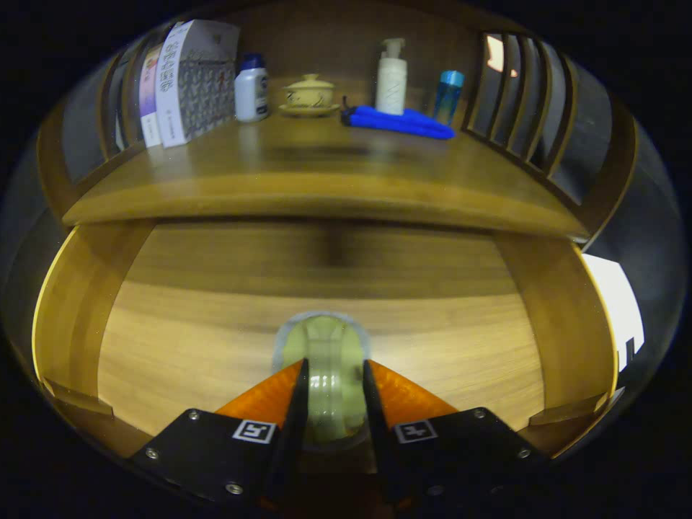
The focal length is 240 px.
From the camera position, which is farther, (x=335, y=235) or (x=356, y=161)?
(x=335, y=235)

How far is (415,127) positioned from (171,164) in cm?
26.5

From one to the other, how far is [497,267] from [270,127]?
32.5 centimetres

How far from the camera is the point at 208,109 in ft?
0.67

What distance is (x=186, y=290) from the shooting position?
0.595ft

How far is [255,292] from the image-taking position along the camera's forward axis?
7.43 inches

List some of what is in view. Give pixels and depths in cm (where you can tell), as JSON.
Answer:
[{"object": "slatted side rail", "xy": [518, 93]}, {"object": "open drawer", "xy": [194, 339], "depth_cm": 15.2}, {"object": "dark cap", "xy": [254, 60]}, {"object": "countertop", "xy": [316, 181], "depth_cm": 12.9}, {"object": "saucer", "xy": [309, 112], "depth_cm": 25.1}]

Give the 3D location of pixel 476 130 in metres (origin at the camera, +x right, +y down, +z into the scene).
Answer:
(0.241, -0.272, 0.319)

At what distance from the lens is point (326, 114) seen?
0.27 metres

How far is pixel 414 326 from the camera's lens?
0.18m

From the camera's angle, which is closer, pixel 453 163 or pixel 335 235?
pixel 453 163

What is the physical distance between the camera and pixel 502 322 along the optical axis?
0.19 meters

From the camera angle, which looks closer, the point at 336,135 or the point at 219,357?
the point at 219,357

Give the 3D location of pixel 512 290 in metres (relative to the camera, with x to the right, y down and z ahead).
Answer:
(0.194, 0.038, 0.223)

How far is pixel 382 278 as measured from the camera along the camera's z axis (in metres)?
0.21

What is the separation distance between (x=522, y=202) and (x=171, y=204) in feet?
0.85

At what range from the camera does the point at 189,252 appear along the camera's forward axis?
211 mm

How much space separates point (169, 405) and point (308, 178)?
8.62 inches
